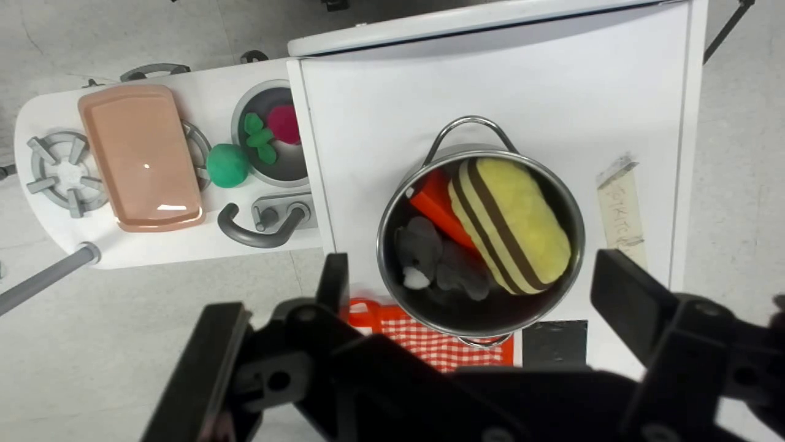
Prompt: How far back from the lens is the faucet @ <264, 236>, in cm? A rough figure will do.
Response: Approximately 58 cm

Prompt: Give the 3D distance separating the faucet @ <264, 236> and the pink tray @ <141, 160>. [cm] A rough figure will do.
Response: Approximately 27 cm

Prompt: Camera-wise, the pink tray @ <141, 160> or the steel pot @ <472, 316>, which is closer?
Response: The steel pot

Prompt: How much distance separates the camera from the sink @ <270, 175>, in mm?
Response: Approximately 700 mm

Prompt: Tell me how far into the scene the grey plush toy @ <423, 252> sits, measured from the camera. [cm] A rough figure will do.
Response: Approximately 29 cm

